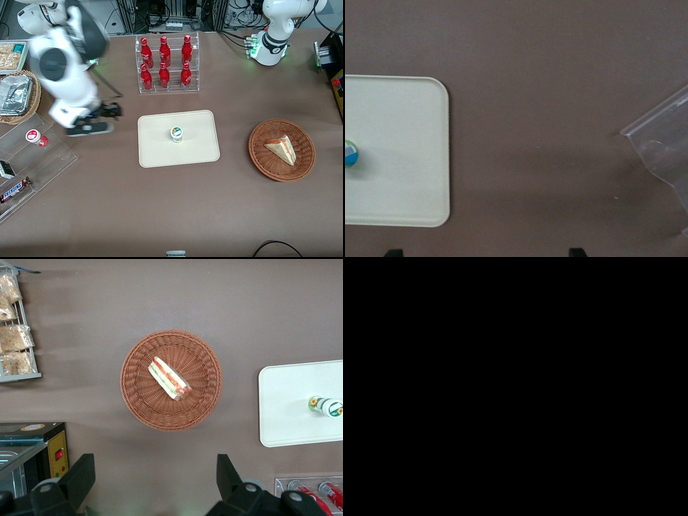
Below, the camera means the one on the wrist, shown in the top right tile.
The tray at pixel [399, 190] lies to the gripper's left.
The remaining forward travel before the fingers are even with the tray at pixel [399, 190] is 0.350 metres.
